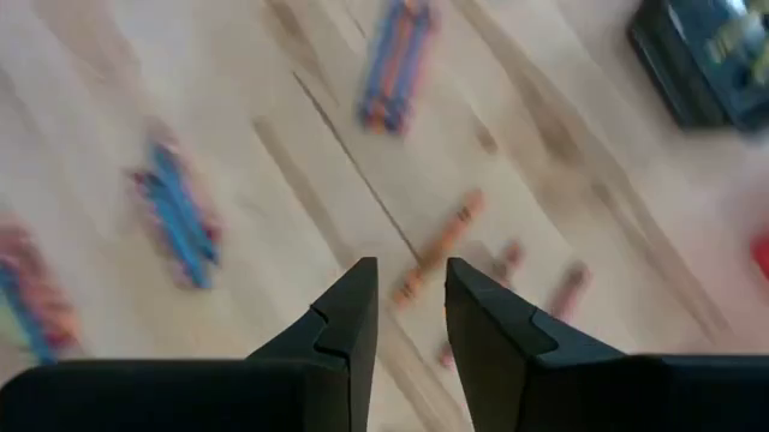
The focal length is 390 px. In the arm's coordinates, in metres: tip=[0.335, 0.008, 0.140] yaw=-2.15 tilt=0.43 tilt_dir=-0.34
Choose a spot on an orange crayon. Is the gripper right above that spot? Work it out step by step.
Orange crayon: pixel (439, 246)
Going straight down, the gripper lands at: (422, 256)
Gap right in the picture: about 0.011 m
Gap up in the picture: about 0.007 m
Picture right, in the arm's axes = (cos(yaw), sin(yaw)) = (cos(-2.15), sin(-2.15)) = (-0.547, -0.837)
Picture up, in the arm's axes = (-sin(yaw), cos(yaw)) = (0.837, -0.547)
Move = gap right * picture right + gap up * picture up = 0.011 * (-0.547, -0.837) + 0.007 * (0.837, -0.547) = (0.000, -0.013) m
Target = tip + move = (0.335, 0.008) + (0.000, -0.013) = (0.335, -0.005) m
Distance to move = sqrt(0.000^2 + (-0.013)^2) = 0.013 m
Lined up (within 0.02 m)? 0.013 < 0.02, so yes
